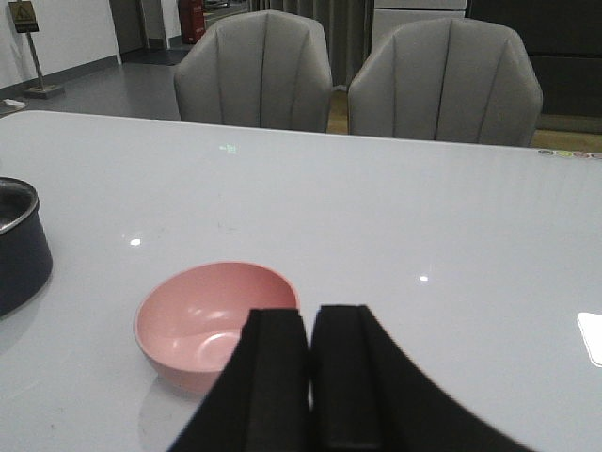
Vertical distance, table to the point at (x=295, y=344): 243 mm
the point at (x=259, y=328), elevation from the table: 242 mm
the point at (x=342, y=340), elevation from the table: 241 mm
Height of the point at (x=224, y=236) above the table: 0 mm
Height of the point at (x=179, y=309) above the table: 29 mm
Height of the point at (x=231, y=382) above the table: 246 mm
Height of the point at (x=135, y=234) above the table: 0 mm
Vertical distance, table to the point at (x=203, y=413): 249 mm
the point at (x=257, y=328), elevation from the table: 242 mm
